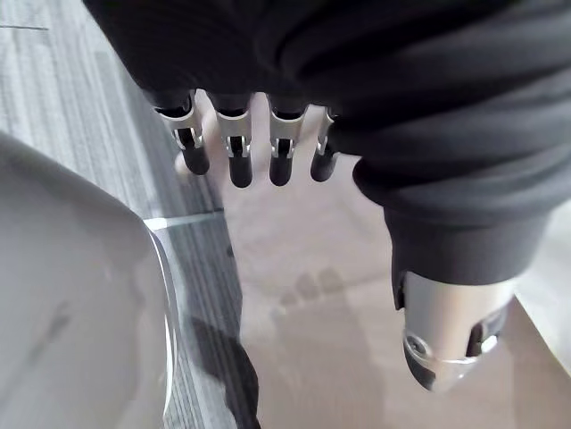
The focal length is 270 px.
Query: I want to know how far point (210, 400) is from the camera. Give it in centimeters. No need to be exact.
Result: Estimated at 53 cm.
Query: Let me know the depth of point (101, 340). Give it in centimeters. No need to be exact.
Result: The depth is 17 cm.
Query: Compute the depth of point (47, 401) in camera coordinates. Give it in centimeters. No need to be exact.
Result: 14 cm, roughly.
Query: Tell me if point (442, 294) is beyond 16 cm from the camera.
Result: No.
